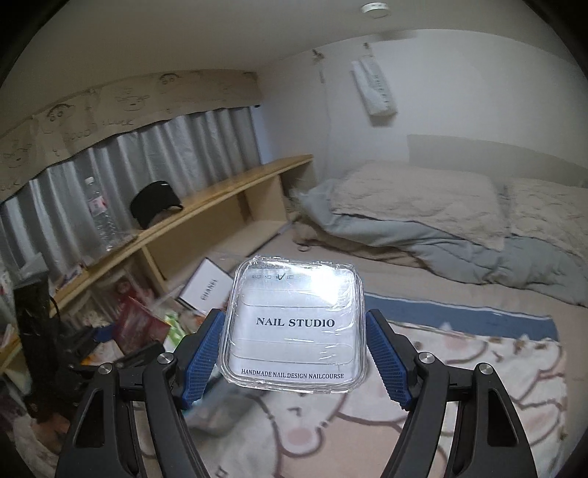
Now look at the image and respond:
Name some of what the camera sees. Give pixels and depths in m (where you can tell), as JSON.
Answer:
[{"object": "clear plastic nail box", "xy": [294, 324]}, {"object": "wooden shelf", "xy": [220, 194], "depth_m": 0.786}, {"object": "black cap", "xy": [154, 202], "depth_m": 0.599}, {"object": "water bottle", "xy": [102, 220]}, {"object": "red pack", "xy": [137, 324], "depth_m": 0.179}, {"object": "cartoon blanket", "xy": [456, 352], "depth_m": 0.383}]

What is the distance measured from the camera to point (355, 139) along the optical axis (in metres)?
1.065

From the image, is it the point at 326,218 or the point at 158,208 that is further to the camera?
the point at 326,218

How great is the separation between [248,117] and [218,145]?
1.070 ft

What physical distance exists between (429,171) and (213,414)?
1.052m

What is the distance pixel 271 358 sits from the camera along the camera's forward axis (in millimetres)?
104

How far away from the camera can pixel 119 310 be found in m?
0.603

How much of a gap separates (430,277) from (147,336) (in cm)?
76.8

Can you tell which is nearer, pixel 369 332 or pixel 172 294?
pixel 369 332

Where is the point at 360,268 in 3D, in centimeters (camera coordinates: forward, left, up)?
(79.2, -23.2, -5.5)

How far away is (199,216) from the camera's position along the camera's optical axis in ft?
3.279

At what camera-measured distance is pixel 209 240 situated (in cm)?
106.4

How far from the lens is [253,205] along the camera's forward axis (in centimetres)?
122.6

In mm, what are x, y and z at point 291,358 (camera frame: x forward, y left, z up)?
(104, 2, -52)

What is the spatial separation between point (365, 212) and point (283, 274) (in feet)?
2.379

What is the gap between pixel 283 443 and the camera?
1.045 feet

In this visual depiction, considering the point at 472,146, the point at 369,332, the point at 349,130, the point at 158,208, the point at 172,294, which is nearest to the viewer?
the point at 369,332

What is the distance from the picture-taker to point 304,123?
3.816ft
